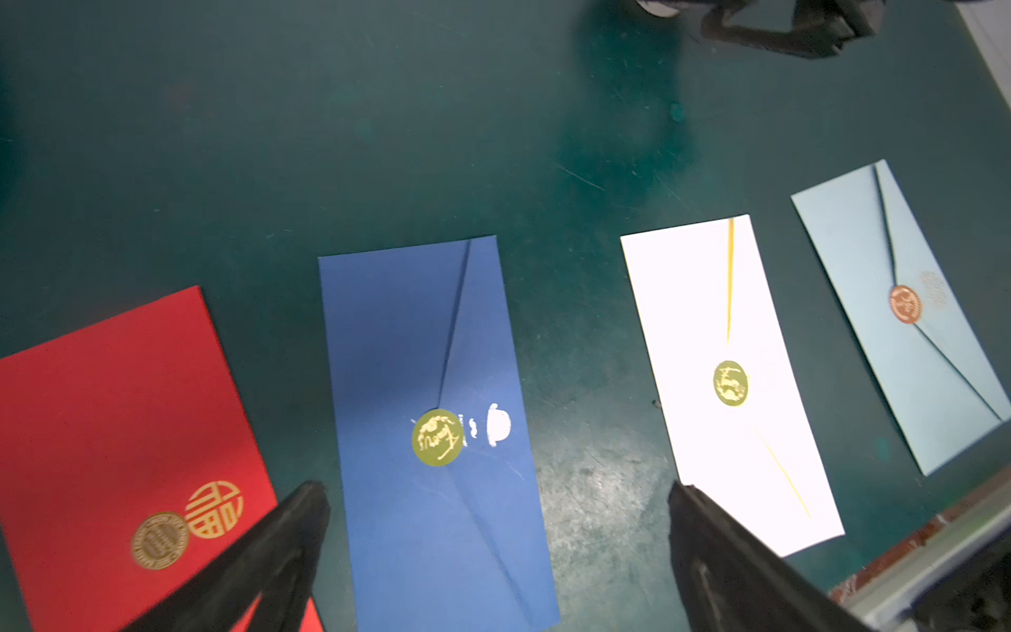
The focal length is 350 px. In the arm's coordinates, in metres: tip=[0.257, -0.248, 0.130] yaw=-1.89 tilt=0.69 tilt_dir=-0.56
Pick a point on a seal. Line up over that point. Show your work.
Seal: pixel (438, 438)
Where the gripper would land: (461, 436)
Error right in the image ≈ -0.015 m
Error up in the image ≈ -0.001 m
Image right, in the arm's axes = (cos(yaw), sin(yaw)) = (cos(-1.89), sin(-1.89)) = (-0.314, -0.949)
Image up, in the arm's axes = (-sin(yaw), cos(yaw)) = (0.949, -0.314)
Move = error right × image right + error up × image up = -0.015 × (-0.314, -0.949) + (-0.001) × (0.949, -0.314) = (0.004, 0.015) m
Target = tip + move = (0.257, -0.248) + (0.004, 0.015) = (0.261, -0.233) m
Distance to move = √(0.004² + 0.015²) = 0.016 m
Lined up before the move (within 0.02 m)? 0.016 < 0.02, so yes
